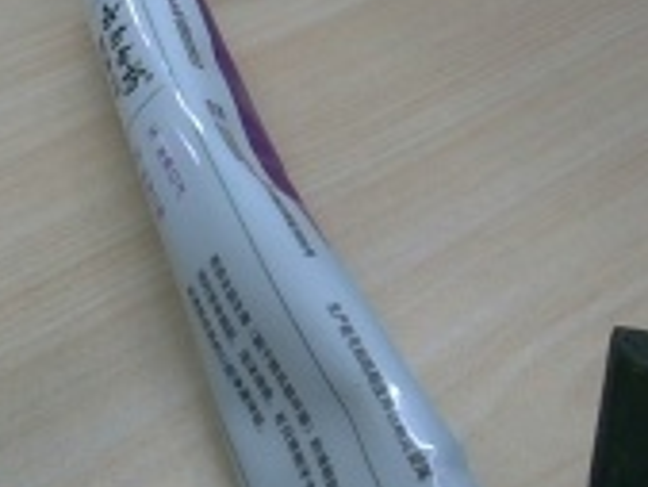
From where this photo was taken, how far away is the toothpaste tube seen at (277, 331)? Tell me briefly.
Roughly 13.7cm.
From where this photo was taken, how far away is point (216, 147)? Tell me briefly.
Roughly 15.9cm.
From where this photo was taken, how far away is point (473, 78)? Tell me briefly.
Roughly 23.2cm.
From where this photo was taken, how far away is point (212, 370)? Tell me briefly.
Roughly 14.9cm.
